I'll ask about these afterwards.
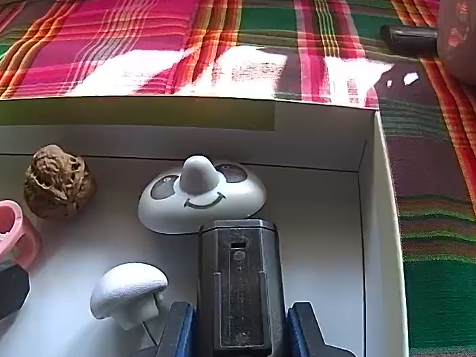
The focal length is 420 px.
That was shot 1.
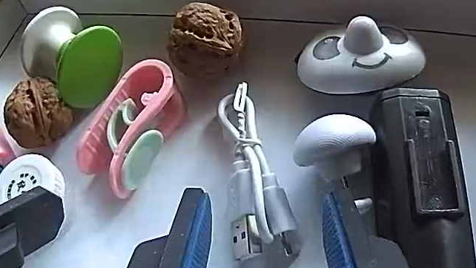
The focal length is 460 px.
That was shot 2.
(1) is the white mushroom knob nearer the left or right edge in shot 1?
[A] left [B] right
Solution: [A]
